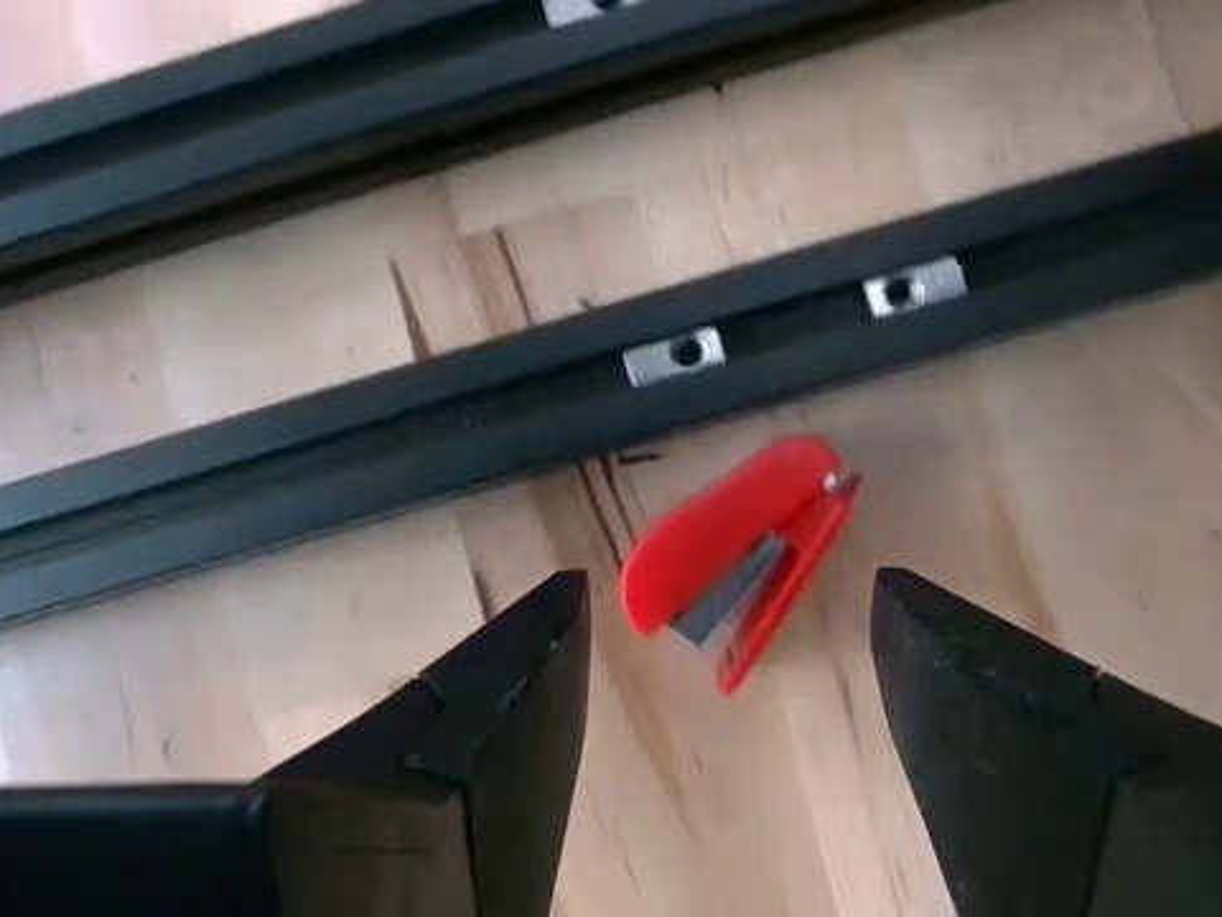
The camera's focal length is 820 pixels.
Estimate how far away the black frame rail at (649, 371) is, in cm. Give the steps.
Real span ≈ 2.0 cm
Opposite edges: (629, 302), (667, 432)
Apparent span = √((667 - 629)² + (432 - 302)²) = 135 px
Distance = focal length × real span / apparent span = 820 × 2.0 / 135 = 12.1 cm
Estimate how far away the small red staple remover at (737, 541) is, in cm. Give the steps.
Real span ≈ 3.5 cm
Opposite edges: (678, 630), (808, 435)
Apparent span = √((808 - 678)² + (630 - 435)²) = 234 px
Distance = focal length × real span / apparent span = 820 × 3.5 / 234 = 12.3 cm
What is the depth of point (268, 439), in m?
0.122
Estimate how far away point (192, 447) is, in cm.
12.3
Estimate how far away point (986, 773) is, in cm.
7.5
